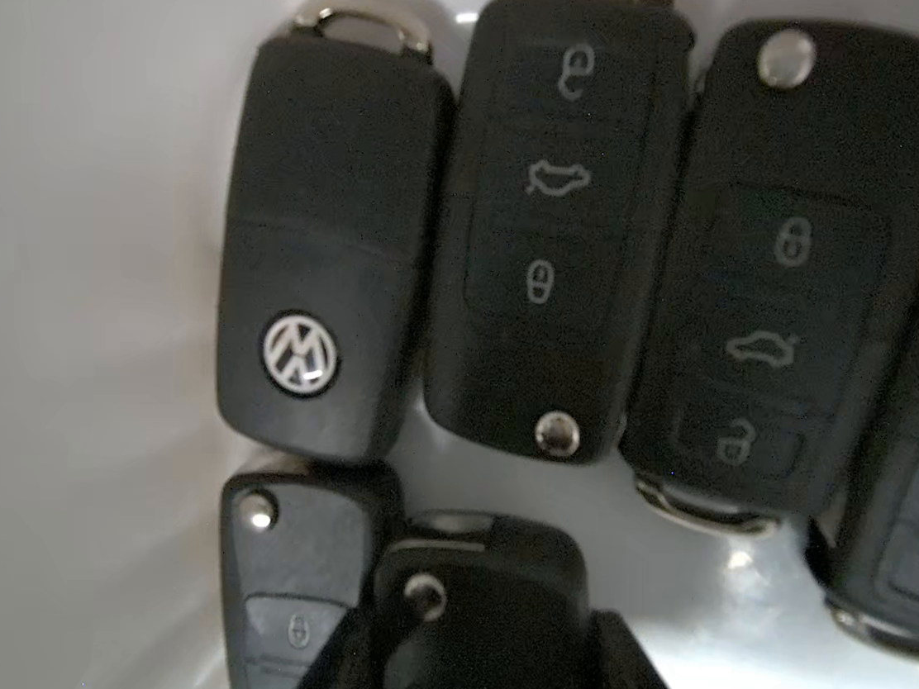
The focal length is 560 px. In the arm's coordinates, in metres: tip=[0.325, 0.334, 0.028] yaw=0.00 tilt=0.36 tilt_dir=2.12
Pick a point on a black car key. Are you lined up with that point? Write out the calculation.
Black car key: at (478, 678)
Where the gripper would land: (489, 633)
Error right in the picture ≈ 0.000 m
Error up in the picture ≈ 0.001 m
Picture right, in the arm's axes = (cos(yaw), sin(yaw)) = (cos(0.00), sin(0.00)) = (1.000, 0.000)
Picture up, in the arm's axes = (-sin(yaw), cos(yaw)) = (0.000, 1.000)
Move = error right · picture right + error up · picture up = 0.000 · (1.000, 0.000) + 0.001 · (0.000, 1.000) = (0.000, 0.001) m
New position = tip + move = (0.325, 0.334) + (0.000, 0.001) = (0.325, 0.335) m
Length of the move = √(0.000² + 0.001²) = 0.001 m
Lined up (within 0.02 m)? 0.001 < 0.02, so yes
